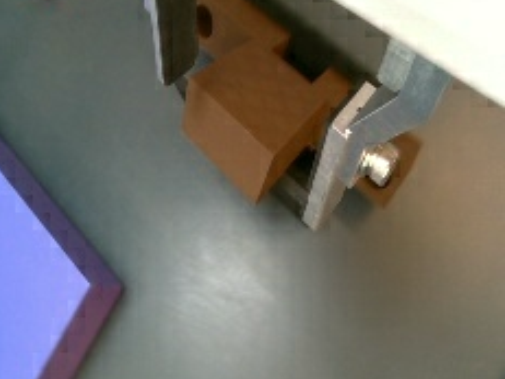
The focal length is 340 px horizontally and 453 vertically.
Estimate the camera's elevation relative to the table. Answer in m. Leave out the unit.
0.266

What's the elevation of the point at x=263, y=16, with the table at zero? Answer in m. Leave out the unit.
0.031

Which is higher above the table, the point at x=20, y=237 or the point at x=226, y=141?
point at x=226, y=141

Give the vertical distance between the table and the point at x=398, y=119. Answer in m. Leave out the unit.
0.165

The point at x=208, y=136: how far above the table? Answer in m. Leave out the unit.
0.079

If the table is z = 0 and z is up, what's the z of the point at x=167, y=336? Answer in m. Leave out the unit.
0.000

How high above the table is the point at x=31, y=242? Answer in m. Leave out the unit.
0.054

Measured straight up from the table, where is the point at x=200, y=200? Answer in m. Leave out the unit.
0.000

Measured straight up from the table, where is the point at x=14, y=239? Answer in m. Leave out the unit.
0.054

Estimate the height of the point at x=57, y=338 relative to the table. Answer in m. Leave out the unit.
0.054

